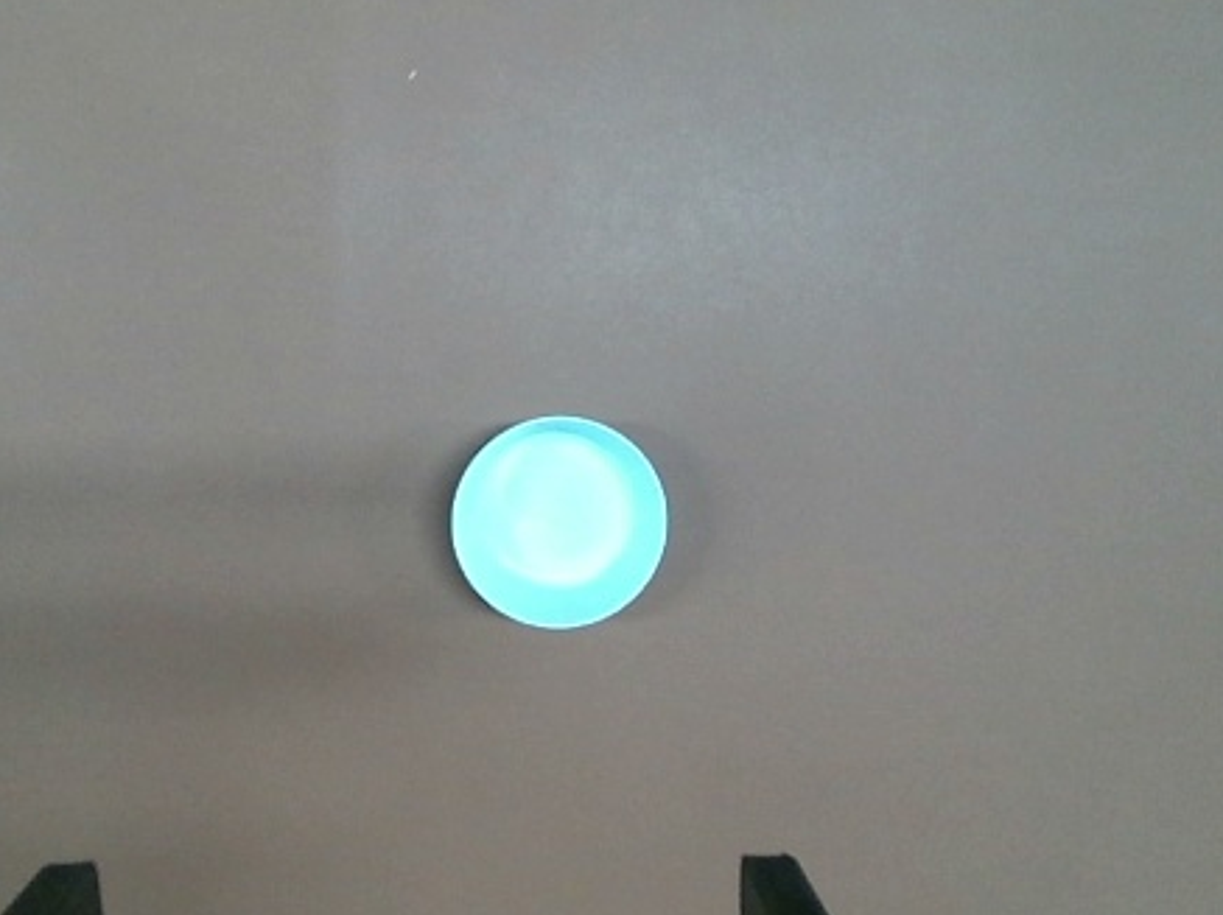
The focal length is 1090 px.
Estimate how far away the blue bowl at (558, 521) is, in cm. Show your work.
Real size ≈ 12.3 cm
Edges: (449, 523), (667, 523)
Size in the image = 667 - 449 = 218 px
Depth = focal length · real size / size in the image = 1090 · 12.3 / 218 = 61.5 cm
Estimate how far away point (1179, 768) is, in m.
0.66
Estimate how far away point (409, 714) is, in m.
0.66
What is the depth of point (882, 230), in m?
0.61
